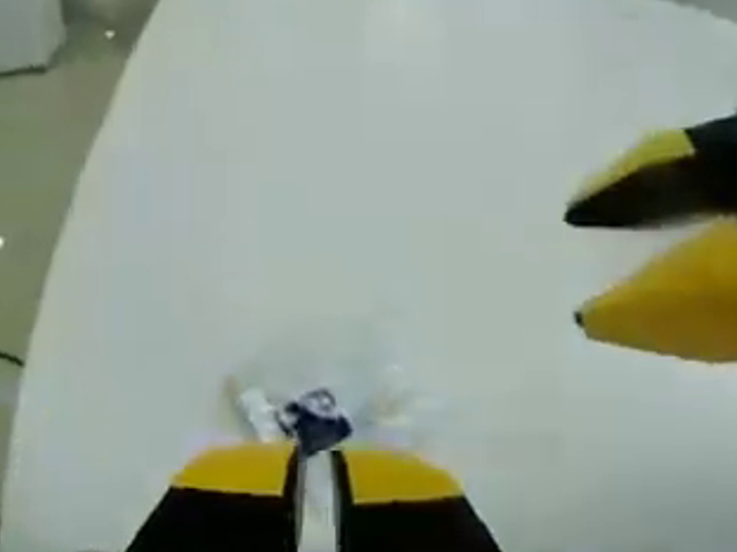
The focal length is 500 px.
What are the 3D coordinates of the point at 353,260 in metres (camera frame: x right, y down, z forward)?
(-0.007, -0.007, 0.245)

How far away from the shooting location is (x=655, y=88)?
463mm

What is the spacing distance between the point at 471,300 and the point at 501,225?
0.062 metres

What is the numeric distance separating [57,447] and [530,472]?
0.181m

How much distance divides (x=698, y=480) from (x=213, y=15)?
58.1 cm

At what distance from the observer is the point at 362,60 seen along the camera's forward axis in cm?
41.2

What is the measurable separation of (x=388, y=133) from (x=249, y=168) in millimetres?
101

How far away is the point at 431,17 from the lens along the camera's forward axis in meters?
0.521

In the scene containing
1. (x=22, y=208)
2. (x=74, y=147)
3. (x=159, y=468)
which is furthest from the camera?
(x=74, y=147)

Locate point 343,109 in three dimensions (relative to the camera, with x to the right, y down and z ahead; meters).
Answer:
(-0.017, -0.120, 0.347)

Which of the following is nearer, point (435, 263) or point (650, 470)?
point (650, 470)

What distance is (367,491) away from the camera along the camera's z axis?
88mm

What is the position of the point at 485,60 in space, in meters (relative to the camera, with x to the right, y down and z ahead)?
(0.117, -0.205, 0.442)

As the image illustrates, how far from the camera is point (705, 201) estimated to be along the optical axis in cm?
12.5

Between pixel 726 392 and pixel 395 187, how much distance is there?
22.1 cm

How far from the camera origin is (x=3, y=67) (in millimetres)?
1826

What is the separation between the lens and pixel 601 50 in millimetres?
522

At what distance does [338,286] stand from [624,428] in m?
0.147

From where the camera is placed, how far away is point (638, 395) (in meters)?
0.202

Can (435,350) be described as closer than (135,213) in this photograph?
Yes

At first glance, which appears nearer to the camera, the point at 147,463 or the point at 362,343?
the point at 147,463

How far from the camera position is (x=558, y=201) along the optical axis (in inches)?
11.64

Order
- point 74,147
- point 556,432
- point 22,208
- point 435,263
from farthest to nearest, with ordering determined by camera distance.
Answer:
point 74,147
point 22,208
point 435,263
point 556,432
